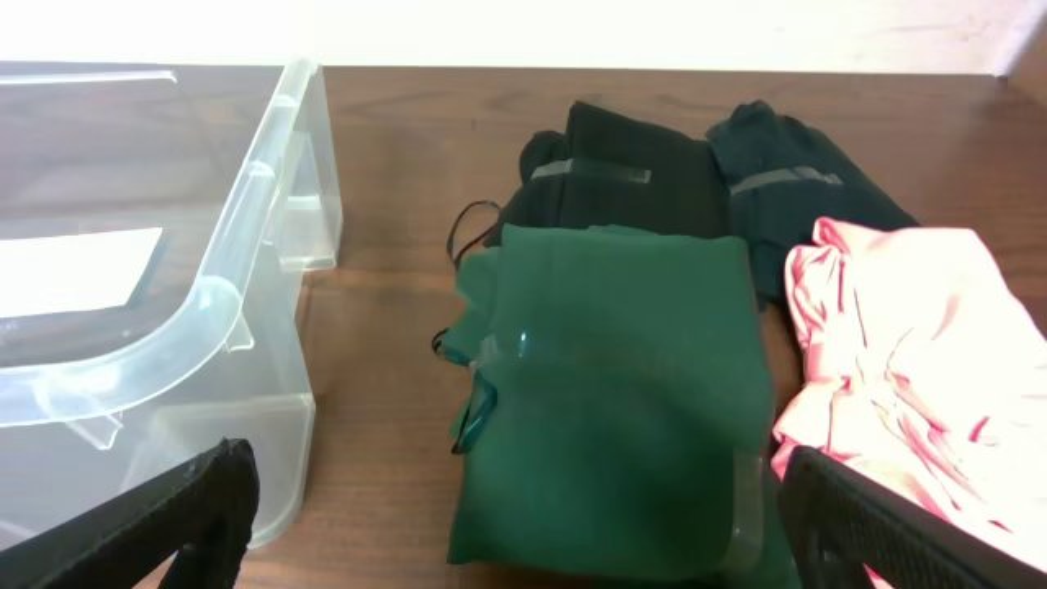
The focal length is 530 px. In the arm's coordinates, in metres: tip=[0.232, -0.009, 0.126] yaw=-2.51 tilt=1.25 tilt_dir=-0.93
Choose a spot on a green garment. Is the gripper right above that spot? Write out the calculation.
Green garment: pixel (622, 377)
Spot straight below the gripper: below the image
Gap right in the image ≈ 0.039 m
Gap up in the image ≈ 0.087 m
Image right, in the arm's axes = (cos(yaw), sin(yaw)) = (cos(-2.51), sin(-2.51)) = (-0.807, -0.590)
Image up, in the arm's axes = (-sin(yaw), cos(yaw)) = (0.590, -0.807)
Move = gap right × image right + gap up × image up = 0.039 × (-0.807, -0.590) + 0.087 × (0.590, -0.807) = (0.020, -0.093) m
Target = tip + move = (0.232, -0.009) + (0.020, -0.093) = (0.252, -0.102) m
Length of the move = √(0.020² + (-0.093)²) = 0.095 m
Lined up (within 0.02 m)? 0.095 ≥ 0.02, so no
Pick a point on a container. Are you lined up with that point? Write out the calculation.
Container: pixel (195, 311)
Spot straight below the gripper: below the image
Gap right in the image ≈ -0.088 m
Gap up in the image ≈ 0.053 m
Image right, in the arm's axes = (cos(yaw), sin(yaw)) = (cos(-2.51), sin(-2.51)) = (-0.807, -0.590)
Image up, in the arm's axes = (-sin(yaw), cos(yaw)) = (0.590, -0.807)
Move = gap right × image right + gap up × image up = -0.088 × (-0.807, -0.590) + 0.053 × (0.590, -0.807) = (0.102, 0.009) m
Target = tip + move = (0.232, -0.009) + (0.102, 0.009) = (0.334, 0.000) m
Length of the move = √(0.102² + 0.009²) = 0.102 m
Lined up (within 0.02 m)? 0.102 ≥ 0.02, so no
